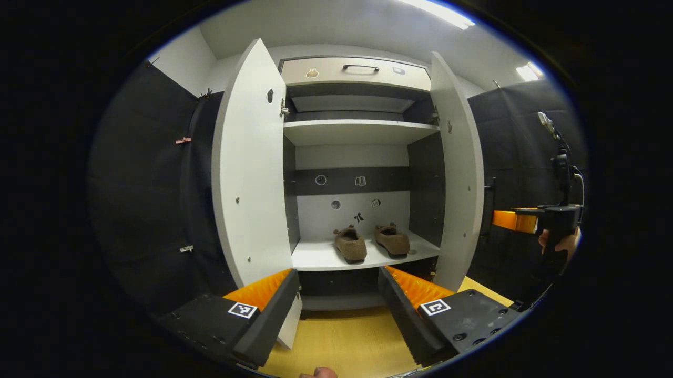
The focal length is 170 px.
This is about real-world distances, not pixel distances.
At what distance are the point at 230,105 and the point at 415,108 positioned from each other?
0.645 m

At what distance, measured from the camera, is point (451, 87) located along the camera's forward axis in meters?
0.292

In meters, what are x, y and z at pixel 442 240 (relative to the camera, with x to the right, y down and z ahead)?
(0.333, 0.176, 0.428)

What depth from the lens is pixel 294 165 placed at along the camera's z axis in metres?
0.665

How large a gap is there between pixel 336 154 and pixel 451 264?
2.103ft

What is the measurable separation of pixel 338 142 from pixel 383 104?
26.7 cm

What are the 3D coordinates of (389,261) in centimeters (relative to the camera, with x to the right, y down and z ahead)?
(15.8, 24.0, 44.4)

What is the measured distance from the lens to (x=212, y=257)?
756 mm

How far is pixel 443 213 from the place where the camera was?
452mm

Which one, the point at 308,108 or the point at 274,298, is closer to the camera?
the point at 274,298

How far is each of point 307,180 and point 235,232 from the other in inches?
20.92

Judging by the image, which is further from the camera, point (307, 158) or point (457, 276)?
point (307, 158)

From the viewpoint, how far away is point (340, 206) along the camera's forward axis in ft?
2.365

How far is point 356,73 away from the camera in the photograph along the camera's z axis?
401 millimetres

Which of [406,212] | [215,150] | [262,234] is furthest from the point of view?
[406,212]

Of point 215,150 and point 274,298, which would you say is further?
point 215,150

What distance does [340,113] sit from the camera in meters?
0.681

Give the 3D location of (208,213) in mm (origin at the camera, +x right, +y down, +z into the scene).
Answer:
(-750, 154, 777)

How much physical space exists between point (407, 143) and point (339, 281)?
2.386 ft

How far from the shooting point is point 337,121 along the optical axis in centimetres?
43.1

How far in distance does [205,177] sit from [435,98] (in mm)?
1180

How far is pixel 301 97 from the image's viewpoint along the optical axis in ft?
1.737

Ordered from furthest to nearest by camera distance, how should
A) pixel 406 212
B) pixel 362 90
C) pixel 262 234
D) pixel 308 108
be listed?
1. pixel 406 212
2. pixel 308 108
3. pixel 362 90
4. pixel 262 234
